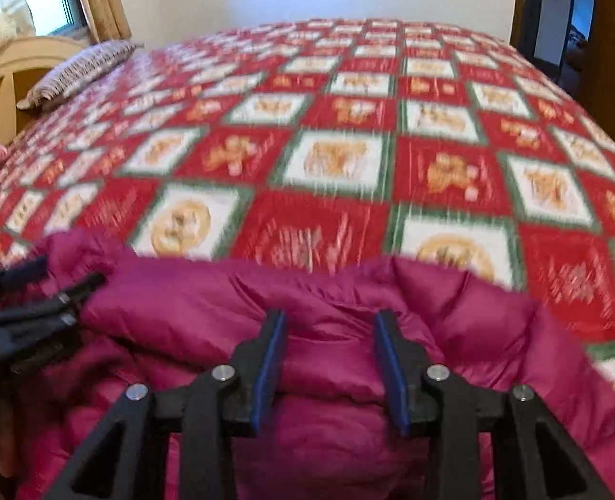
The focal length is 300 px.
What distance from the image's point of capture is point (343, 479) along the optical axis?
7.7 centimetres

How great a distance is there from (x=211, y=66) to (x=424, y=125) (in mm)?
476

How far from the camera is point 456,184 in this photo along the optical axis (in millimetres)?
202

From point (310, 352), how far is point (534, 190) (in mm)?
221

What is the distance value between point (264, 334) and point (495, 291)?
0.106 metres

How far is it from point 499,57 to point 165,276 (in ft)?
2.273

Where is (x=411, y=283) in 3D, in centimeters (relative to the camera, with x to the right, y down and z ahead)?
(4.6, 1.5, 12.5)

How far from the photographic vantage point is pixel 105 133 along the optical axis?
15.17 inches

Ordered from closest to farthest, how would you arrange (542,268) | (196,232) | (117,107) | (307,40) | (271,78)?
1. (542,268)
2. (196,232)
3. (271,78)
4. (117,107)
5. (307,40)

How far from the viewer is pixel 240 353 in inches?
3.45

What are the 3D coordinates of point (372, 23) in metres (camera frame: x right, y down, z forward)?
(0.190, -0.701, 0.694)

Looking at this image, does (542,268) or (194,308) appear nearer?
(194,308)

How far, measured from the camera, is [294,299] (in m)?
0.124

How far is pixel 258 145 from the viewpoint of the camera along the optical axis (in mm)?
261

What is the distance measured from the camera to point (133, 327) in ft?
0.391

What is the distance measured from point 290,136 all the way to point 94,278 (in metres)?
0.208

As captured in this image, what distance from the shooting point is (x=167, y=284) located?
13.0 centimetres

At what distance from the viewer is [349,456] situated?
8.1cm

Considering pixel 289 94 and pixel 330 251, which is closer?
pixel 330 251

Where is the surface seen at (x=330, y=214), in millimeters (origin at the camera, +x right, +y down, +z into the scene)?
(16, -24, 198)

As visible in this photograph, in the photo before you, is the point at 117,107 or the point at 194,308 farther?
the point at 117,107

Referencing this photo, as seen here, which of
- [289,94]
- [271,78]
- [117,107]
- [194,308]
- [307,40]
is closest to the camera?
[194,308]

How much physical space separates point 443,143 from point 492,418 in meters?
0.241
